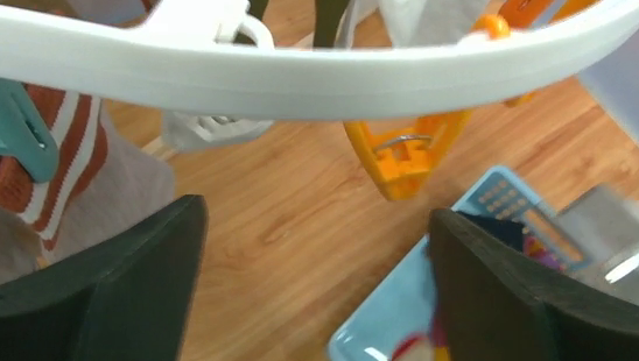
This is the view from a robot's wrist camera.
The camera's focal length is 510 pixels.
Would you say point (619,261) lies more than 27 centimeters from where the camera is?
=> no
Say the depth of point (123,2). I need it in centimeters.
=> Around 63.5 centimeters.
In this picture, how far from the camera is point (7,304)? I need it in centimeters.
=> The camera is 6.9 centimeters from point (7,304).
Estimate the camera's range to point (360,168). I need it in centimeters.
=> That's 63.8 centimeters.
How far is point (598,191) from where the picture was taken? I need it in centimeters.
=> 20.5 centimeters, roughly.
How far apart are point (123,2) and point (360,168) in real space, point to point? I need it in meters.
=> I get 0.374 meters.
